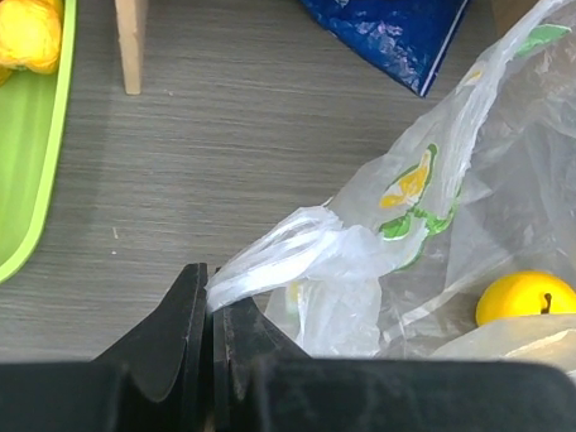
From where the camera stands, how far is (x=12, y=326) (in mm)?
409

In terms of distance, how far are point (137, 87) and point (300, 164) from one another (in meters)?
0.166

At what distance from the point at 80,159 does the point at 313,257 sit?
395mm

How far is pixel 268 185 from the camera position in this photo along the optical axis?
0.498 meters

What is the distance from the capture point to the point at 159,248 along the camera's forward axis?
1.497 ft

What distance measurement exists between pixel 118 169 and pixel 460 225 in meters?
0.305

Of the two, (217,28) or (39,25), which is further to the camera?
(217,28)

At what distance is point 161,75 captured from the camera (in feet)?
1.675

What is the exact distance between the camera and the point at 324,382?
3.7 cm

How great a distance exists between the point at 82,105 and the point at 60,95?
0.296 feet

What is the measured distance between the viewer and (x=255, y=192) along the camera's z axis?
1.616ft

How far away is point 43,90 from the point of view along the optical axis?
47.0 centimetres

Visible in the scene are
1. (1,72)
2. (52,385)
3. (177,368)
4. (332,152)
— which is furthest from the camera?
(332,152)

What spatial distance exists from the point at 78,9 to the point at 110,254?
25.3cm

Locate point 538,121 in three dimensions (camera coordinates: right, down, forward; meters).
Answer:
(0.176, -0.067, 0.410)

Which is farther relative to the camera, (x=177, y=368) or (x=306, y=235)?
(x=306, y=235)

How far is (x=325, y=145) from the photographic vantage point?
0.524 meters

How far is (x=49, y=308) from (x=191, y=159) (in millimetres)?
177

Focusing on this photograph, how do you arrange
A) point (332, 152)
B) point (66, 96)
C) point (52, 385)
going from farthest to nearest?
1. point (332, 152)
2. point (66, 96)
3. point (52, 385)

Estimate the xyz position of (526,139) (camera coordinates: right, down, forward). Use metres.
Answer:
(0.173, -0.056, 0.425)

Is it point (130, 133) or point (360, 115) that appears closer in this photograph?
point (130, 133)

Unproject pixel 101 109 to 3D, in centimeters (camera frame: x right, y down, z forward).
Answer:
(-17.2, -9.9, 48.5)

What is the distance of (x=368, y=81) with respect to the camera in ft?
1.829
